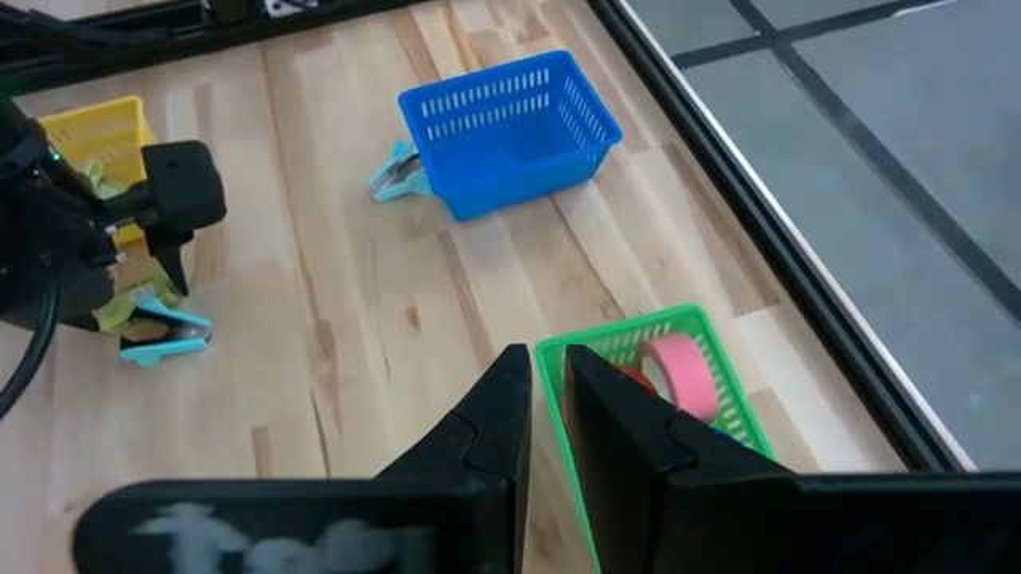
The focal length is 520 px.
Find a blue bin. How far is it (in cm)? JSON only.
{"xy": [516, 129], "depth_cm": 48.2}
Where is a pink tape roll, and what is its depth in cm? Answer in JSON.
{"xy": [675, 367], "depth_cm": 31.0}
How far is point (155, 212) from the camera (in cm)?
29.9
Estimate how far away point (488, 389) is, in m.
0.083
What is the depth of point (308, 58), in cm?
53.4
